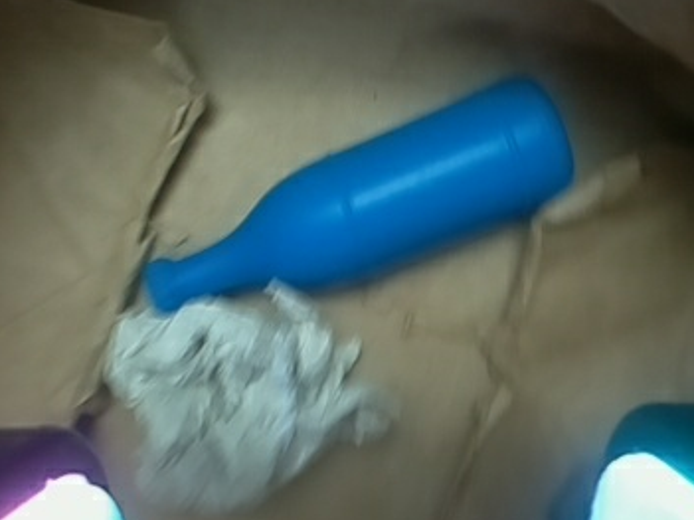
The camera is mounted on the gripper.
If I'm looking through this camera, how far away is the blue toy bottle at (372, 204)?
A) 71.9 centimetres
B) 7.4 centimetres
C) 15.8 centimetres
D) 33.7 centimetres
C
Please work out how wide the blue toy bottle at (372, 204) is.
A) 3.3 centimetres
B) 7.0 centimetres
A
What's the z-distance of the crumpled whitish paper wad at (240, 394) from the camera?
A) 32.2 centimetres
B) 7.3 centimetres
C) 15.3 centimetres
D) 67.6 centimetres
C
